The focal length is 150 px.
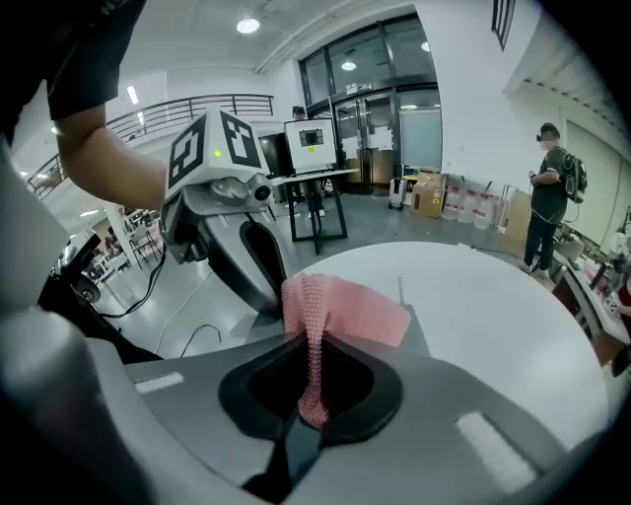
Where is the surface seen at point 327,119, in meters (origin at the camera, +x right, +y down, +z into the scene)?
(0.118, -1.221, 1.056)

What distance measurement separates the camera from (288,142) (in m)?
1.112

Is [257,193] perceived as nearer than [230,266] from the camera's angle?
No

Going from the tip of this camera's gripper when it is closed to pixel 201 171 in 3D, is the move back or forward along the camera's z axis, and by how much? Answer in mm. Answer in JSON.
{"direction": "back", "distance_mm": 22}

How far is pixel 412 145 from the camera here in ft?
7.920

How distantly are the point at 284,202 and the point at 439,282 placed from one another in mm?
4317

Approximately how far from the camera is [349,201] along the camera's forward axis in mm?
3286

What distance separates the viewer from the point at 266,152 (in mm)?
1363

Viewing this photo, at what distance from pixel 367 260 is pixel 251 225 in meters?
0.171

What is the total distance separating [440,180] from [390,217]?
1109 millimetres

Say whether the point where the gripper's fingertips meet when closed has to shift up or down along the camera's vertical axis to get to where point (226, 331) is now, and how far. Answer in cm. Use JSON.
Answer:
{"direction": "down", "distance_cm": 47.8}

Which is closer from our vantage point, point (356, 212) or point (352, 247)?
point (352, 247)

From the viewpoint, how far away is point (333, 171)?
4.355 feet

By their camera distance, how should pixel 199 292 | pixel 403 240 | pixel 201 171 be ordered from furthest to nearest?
pixel 403 240, pixel 199 292, pixel 201 171

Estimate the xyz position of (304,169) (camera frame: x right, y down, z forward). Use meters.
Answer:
(-0.097, -0.806, 1.264)

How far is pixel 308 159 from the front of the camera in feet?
4.008

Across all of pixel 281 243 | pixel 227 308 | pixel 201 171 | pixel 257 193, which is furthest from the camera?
pixel 227 308

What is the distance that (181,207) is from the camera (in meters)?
0.097

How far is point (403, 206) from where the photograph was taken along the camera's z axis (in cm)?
263.4

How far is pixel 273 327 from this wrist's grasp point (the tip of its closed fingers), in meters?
0.038

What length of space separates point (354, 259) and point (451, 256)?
0.171 metres

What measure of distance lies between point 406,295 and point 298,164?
1.412 m

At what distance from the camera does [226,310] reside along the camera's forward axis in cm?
105.7

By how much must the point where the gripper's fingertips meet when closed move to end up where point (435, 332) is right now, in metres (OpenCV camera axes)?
(0.126, 0.023, 0.007)

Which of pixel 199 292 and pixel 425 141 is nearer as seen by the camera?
pixel 199 292

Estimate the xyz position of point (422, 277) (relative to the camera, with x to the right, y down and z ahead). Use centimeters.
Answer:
(14.8, 3.0, 17.7)

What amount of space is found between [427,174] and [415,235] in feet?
4.789
